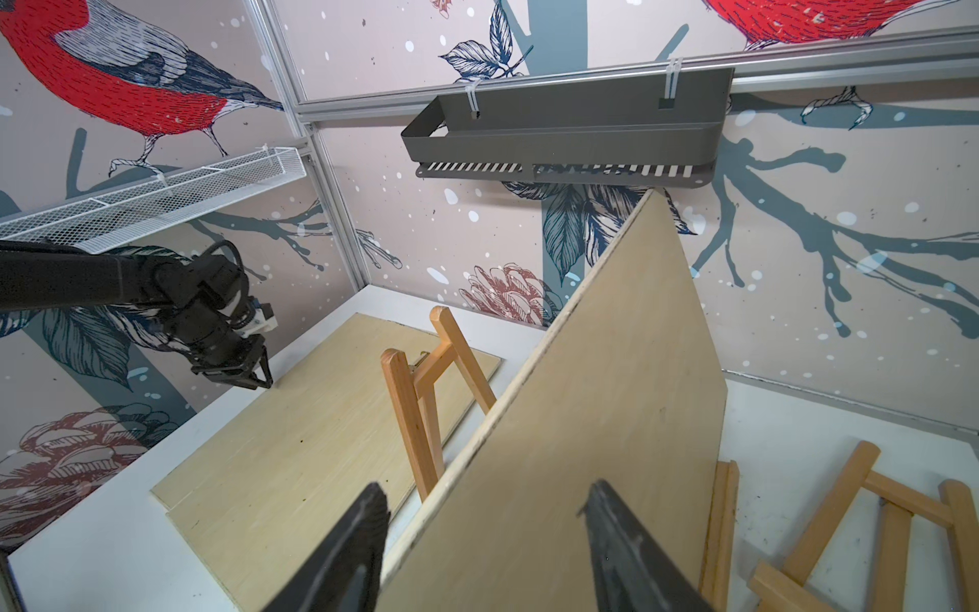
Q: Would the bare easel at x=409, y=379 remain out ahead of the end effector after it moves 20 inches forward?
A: nope
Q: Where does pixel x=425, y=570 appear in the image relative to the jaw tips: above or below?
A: below
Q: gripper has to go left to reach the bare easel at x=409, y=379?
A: yep
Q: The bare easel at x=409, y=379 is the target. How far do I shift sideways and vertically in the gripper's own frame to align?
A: left by 2.9 inches, down by 4.5 inches
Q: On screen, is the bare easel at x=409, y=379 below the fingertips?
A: nope
